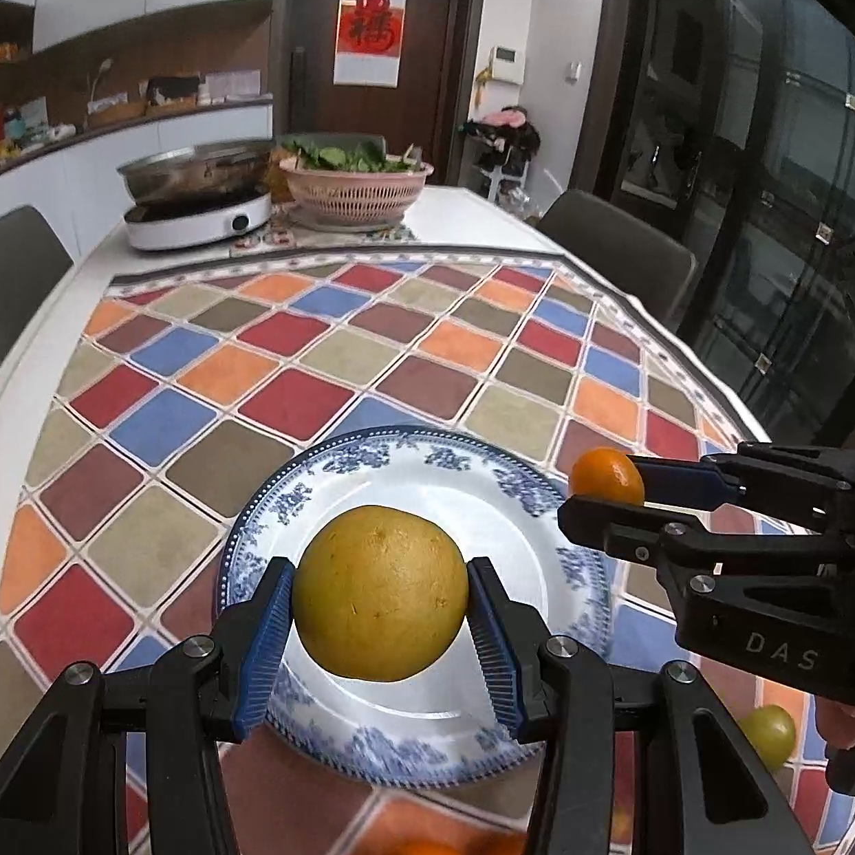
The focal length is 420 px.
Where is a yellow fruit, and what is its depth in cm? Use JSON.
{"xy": [382, 582], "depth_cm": 9.5}
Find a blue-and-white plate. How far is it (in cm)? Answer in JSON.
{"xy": [427, 729], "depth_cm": 16.8}
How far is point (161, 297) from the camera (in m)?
0.432
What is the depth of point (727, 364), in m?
1.060
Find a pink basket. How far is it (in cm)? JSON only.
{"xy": [340, 198], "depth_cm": 52.3}
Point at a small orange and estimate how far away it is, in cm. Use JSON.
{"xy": [603, 474], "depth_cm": 14.0}
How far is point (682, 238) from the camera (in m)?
1.106
